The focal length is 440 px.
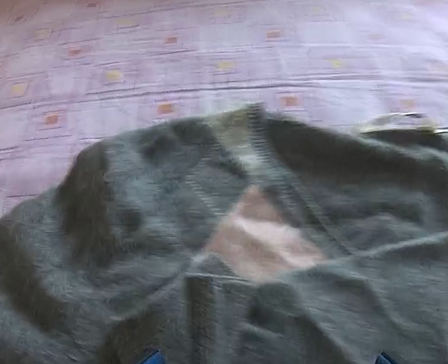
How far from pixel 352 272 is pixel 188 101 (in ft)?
0.55

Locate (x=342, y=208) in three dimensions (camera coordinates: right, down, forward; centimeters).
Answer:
(6.4, 1.4, 23.2)

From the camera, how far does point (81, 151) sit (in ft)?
0.83

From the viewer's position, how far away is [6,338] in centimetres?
18.6

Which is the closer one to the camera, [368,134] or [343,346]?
[343,346]

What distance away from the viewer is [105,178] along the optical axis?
235mm

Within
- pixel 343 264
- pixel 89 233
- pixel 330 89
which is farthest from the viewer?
pixel 330 89

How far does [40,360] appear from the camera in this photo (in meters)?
0.18

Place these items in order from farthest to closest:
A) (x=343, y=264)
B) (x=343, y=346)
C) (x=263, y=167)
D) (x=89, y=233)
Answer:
(x=263, y=167) > (x=89, y=233) > (x=343, y=264) > (x=343, y=346)

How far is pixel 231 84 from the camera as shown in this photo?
31.1 centimetres

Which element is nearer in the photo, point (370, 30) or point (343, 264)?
point (343, 264)

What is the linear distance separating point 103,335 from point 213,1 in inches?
12.68

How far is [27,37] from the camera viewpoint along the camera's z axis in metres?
0.38

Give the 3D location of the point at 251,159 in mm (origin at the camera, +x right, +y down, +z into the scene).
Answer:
(15, -13, 255)

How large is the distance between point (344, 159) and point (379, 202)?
3.3cm

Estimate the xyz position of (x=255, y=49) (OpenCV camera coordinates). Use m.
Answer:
(0.022, -0.105, 0.337)

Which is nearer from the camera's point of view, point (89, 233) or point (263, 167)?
point (89, 233)

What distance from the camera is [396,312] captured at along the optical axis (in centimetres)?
18.5

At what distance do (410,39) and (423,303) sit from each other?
254 mm

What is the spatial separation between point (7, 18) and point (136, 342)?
15.66 inches

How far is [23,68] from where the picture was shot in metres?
0.35

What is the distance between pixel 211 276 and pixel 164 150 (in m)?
0.09

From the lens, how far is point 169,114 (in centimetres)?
29.4
